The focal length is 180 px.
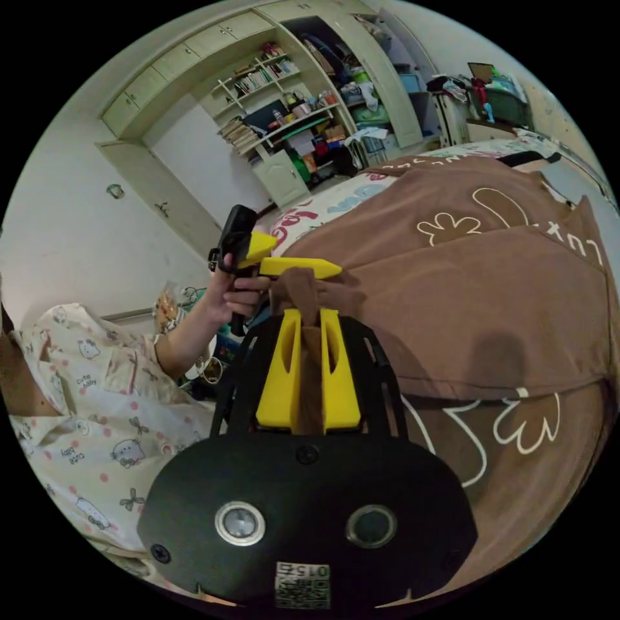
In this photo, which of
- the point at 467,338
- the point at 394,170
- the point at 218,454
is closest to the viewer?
the point at 218,454

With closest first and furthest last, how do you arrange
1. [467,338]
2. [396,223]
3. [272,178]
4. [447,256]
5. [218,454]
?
[218,454] < [467,338] < [447,256] < [396,223] < [272,178]

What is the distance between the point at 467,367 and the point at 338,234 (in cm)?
32.6

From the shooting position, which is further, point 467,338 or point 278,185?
point 278,185

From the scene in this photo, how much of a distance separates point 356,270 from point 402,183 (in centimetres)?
32.3

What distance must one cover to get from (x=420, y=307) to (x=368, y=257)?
13.0 centimetres

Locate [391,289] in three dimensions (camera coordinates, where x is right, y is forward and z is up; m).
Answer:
(0.116, 0.235, 0.037)

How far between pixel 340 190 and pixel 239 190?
2798mm

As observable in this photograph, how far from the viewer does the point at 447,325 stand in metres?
0.17

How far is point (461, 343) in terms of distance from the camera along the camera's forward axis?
0.15 m

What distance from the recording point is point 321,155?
2.02 metres

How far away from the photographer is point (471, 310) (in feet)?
0.53

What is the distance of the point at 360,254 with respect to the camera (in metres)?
0.30

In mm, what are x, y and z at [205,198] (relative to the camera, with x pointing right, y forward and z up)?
(-1741, 2453, 2005)

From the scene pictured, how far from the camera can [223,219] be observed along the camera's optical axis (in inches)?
109.98

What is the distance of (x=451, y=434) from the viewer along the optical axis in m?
0.12

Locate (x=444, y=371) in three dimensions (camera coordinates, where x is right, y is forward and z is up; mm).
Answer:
(140, 151, -56)

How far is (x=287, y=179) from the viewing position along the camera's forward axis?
6.583 feet

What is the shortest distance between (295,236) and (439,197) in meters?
0.39

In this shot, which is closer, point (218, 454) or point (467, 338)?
point (218, 454)

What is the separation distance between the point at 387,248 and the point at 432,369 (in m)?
0.21

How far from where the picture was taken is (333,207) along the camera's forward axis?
1.654 feet

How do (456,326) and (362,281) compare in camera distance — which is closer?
(456,326)
